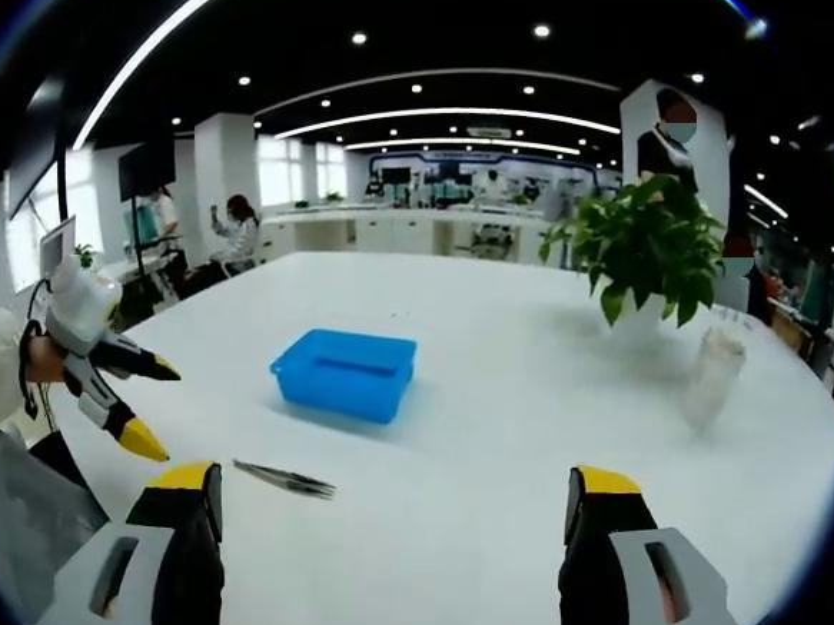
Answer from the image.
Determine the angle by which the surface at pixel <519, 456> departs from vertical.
~90 degrees.
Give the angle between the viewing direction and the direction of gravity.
~66 degrees.
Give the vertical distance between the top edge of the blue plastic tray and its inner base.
~49 millimetres.
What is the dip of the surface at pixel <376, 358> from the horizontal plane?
~78 degrees.
